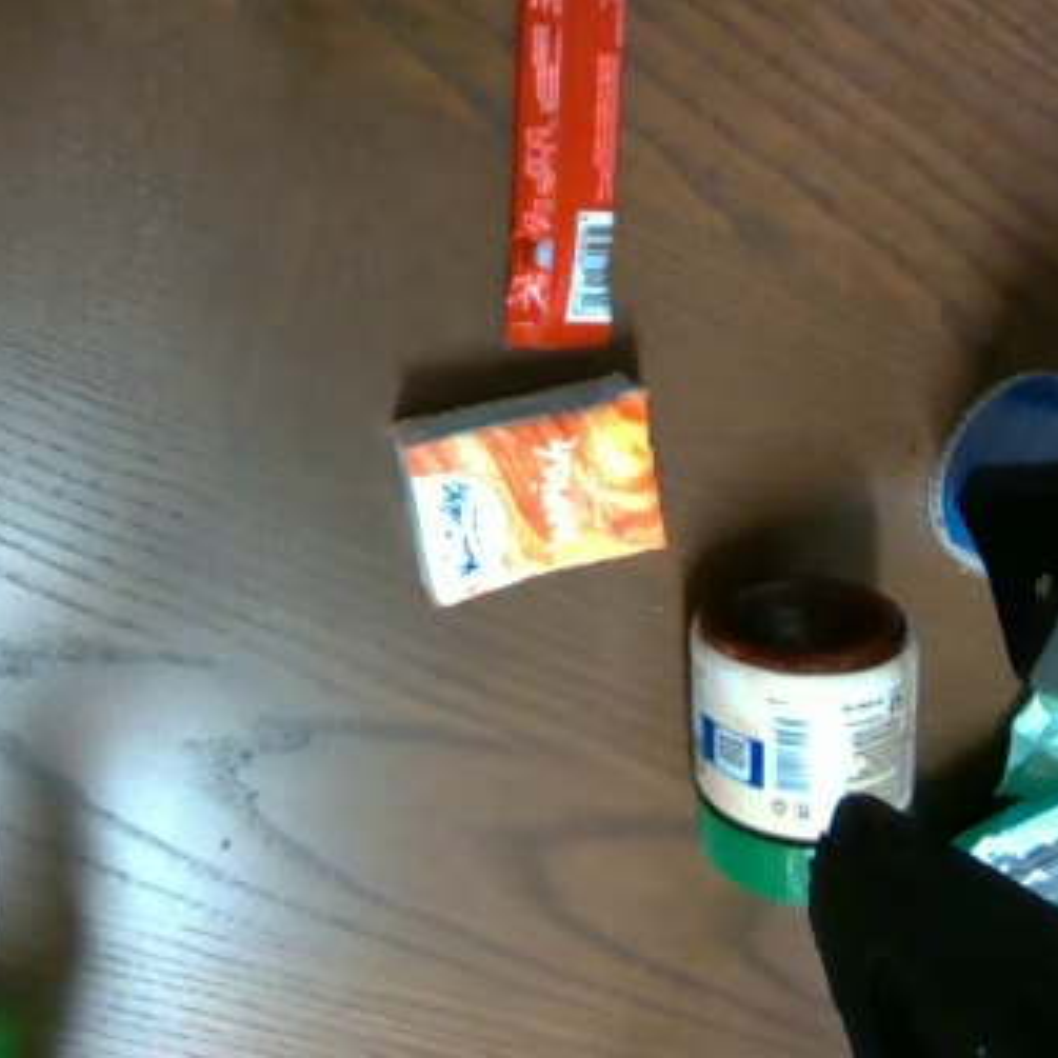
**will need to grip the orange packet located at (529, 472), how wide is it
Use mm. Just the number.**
51

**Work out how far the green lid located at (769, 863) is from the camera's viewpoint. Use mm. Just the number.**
318

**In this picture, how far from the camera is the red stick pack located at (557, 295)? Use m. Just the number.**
0.303

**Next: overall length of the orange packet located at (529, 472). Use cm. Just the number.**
7.2

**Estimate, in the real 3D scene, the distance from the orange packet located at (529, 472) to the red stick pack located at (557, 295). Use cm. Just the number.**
5.4

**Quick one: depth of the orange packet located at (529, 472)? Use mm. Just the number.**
293

